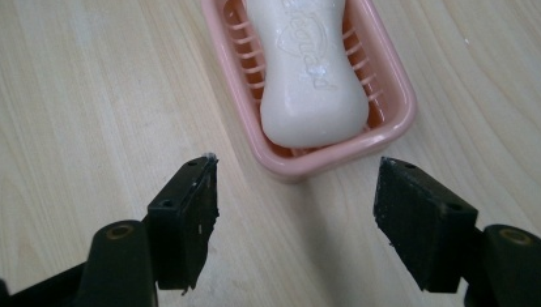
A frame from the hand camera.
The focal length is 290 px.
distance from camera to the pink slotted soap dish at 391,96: 5.7 inches
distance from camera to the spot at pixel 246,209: 6.5 inches
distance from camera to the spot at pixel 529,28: 6.7 inches
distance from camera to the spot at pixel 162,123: 7.0 inches
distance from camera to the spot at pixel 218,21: 5.9 inches
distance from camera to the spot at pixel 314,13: 5.1 inches
